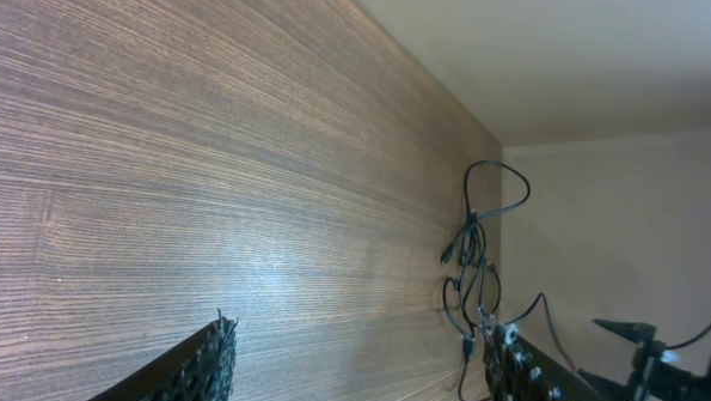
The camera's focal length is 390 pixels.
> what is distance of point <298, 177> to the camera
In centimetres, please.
Looks like 39.3 cm.
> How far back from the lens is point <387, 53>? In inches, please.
21.2 in from the camera.
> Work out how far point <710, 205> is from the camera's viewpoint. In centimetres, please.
Depth: 74.9 cm.
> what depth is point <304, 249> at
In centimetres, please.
I'd estimate 39.6 cm.
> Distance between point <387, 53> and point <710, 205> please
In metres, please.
approx 0.732 m
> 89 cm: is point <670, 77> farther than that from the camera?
No.
